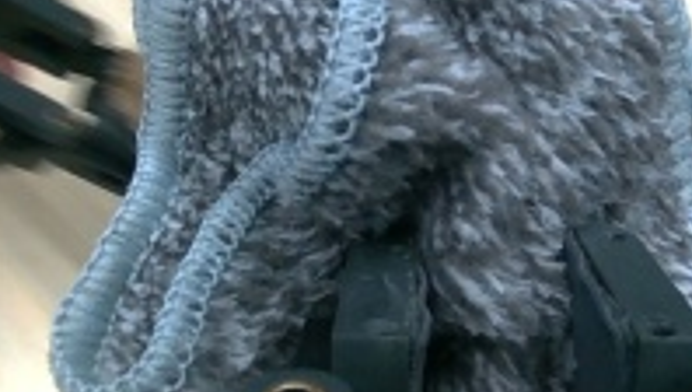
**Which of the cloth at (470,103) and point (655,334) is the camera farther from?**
the cloth at (470,103)

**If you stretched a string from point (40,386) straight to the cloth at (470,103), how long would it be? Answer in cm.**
20.1 centimeters

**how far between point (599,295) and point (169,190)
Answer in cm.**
6.3 centimeters

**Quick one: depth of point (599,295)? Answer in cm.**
8.2 centimeters

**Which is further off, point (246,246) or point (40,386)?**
point (40,386)

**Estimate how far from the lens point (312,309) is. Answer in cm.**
9.9 centimeters

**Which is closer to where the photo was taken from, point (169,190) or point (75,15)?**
point (169,190)

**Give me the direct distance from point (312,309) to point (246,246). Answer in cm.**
1.2 centimeters

